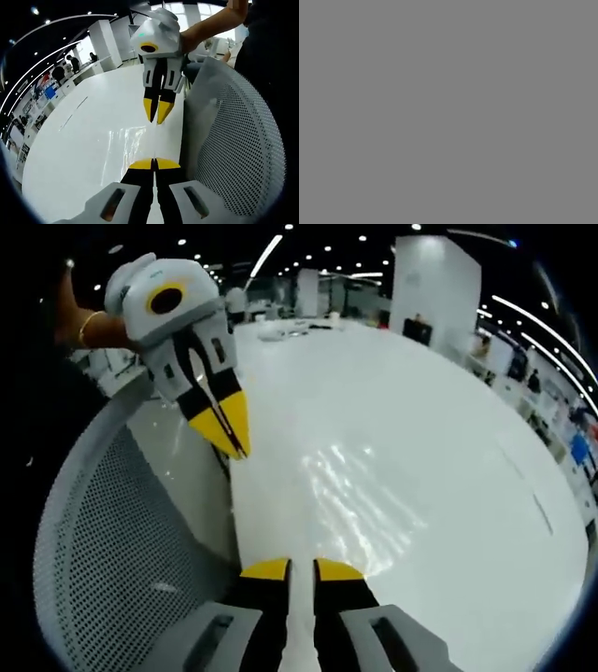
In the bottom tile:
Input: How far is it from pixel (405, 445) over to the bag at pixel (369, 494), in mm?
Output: Roughly 123 millimetres.
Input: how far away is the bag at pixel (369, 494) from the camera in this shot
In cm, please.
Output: Roughly 22.4 centimetres.
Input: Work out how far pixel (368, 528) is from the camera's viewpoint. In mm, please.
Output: Roughly 196 millimetres.
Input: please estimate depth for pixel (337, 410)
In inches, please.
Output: Roughly 13.6 inches.
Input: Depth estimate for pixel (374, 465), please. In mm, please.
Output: Roughly 256 millimetres.
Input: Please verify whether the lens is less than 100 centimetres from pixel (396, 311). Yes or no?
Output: No.
